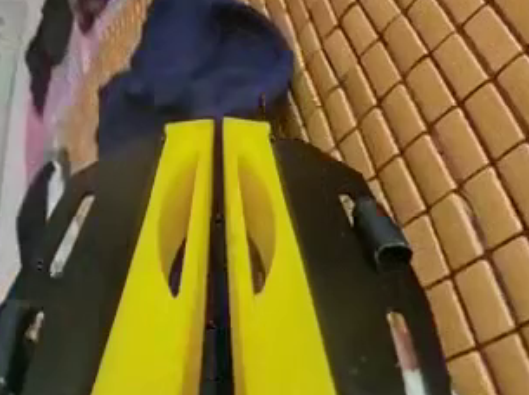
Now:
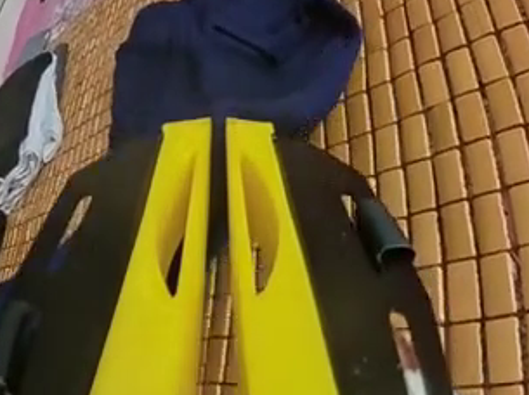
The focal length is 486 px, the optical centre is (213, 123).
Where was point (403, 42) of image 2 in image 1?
[306, 25]
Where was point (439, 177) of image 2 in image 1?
[370, 142]
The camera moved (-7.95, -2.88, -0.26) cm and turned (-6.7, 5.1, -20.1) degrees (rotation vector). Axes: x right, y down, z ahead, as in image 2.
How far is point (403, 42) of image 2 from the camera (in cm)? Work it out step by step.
In image 1: (306, 25)
Lens distortion: too large to triangulate
Estimated depth ~ 36.0 cm
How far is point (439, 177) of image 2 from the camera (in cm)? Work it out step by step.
In image 1: (370, 142)
Lens distortion: too large to triangulate
Estimated depth ~ 29.1 cm
